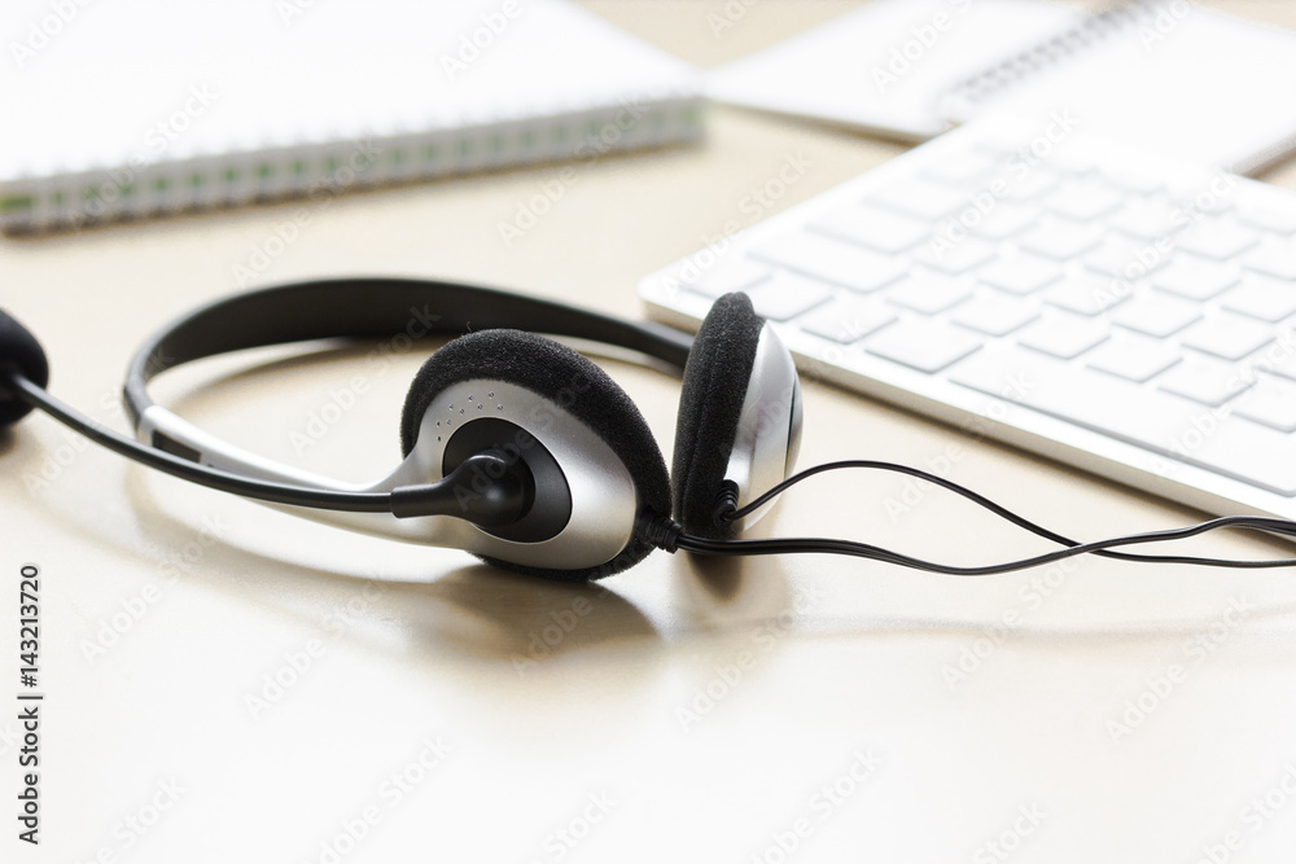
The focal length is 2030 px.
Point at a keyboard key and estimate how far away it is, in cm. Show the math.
Location: (832, 261)
Edges: (757, 246), (902, 273)
Apparent span = √((902 - 757)² + (273 - 246)²) = 147 px
Real span ≈ 3.4 cm
Depth = focal length × real span / apparent span = 2030 × 3.4 / 147 = 47.0 cm
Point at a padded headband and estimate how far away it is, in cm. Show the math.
Location: (377, 321)
Edges: (136, 352), (684, 333)
Apparent span = √((684 - 136)² + (352 - 333)²) = 548 px
Real span ≈ 12.1 cm
Depth = focal length × real span / apparent span = 2030 × 12.1 / 548 = 44.8 cm
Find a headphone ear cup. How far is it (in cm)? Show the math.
Location: (554, 386)
Edges: (450, 342), (668, 500)
Apparent span = √((668 - 450)² + (500 - 342)²) = 269 px
Real span ≈ 4.7 cm
Depth = focal length × real span / apparent span = 2030 × 4.7 / 269 = 35.5 cm
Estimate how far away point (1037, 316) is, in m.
0.437
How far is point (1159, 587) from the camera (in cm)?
37.0
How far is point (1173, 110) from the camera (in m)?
0.555
